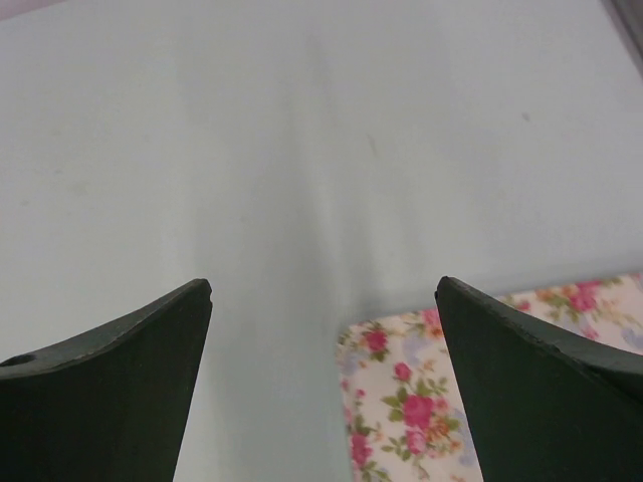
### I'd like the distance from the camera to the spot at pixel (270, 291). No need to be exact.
13 inches

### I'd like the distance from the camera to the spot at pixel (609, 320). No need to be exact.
11 inches

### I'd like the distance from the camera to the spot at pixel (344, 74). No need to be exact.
15 inches

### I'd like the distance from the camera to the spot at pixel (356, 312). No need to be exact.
13 inches

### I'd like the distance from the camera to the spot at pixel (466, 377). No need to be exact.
5 inches

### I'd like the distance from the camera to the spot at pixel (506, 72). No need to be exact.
14 inches

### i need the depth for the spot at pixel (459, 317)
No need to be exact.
5 inches

